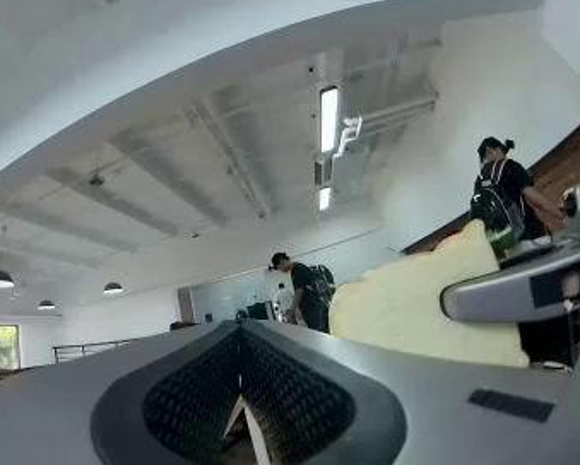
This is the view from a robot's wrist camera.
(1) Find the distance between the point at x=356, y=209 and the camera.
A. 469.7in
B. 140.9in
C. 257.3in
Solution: C.
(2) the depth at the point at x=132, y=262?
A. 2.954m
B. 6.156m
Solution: B.
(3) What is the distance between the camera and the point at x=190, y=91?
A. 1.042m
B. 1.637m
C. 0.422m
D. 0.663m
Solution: A.
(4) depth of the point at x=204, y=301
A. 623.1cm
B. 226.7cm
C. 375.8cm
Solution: A.
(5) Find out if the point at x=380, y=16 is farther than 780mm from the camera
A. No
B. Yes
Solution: B.
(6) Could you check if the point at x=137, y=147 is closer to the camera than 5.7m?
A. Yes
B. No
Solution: A.
